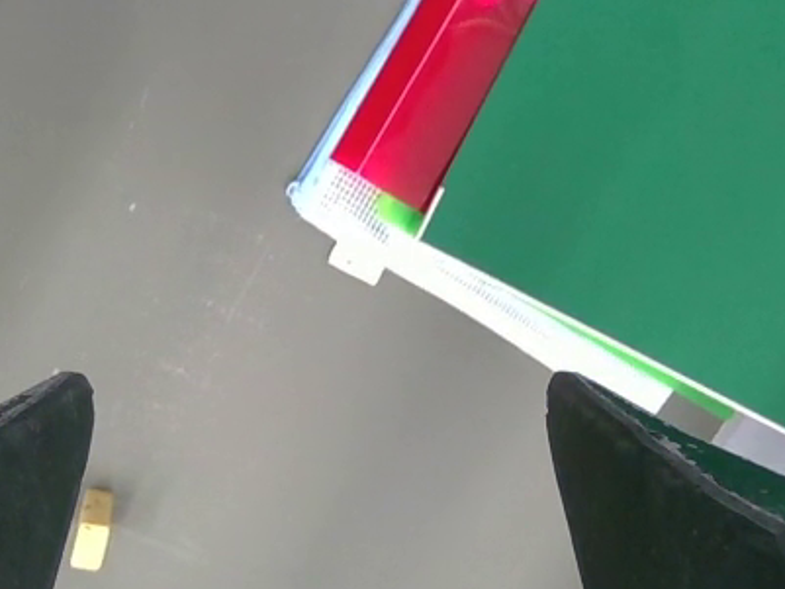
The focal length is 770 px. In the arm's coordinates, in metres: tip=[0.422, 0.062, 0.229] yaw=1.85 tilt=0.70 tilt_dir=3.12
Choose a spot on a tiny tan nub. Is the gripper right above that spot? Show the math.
Tiny tan nub: at (98, 501)
Where the gripper would land: (211, 232)
Error right in the picture ≈ -0.057 m
Error up in the picture ≈ -0.125 m
Picture right, in the arm's axes = (cos(yaw), sin(yaw)) = (cos(1.85), sin(1.85)) = (-0.276, 0.961)
Picture up, in the arm's axes = (-sin(yaw), cos(yaw)) = (-0.961, -0.276)
Move = error right × picture right + error up × picture up = -0.057 × (-0.276, 0.961) + (-0.125) × (-0.961, -0.276) = (0.136, -0.020) m
Target = tip + move = (0.422, 0.062) + (0.136, -0.020) = (0.558, 0.042) m
Length of the move = √(0.136² + (-0.020)²) = 0.137 m
Lined up (within 0.02 m)? 0.137 ≥ 0.02, so no
